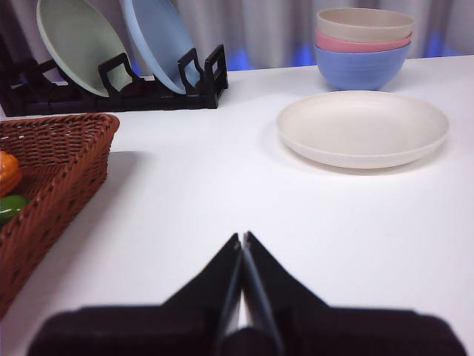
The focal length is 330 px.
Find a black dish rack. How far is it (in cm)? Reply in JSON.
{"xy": [27, 92], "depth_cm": 65.3}
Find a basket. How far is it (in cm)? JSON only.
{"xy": [61, 151], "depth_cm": 40.6}
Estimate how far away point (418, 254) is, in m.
0.26
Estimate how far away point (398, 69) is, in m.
0.53
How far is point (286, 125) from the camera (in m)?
0.45
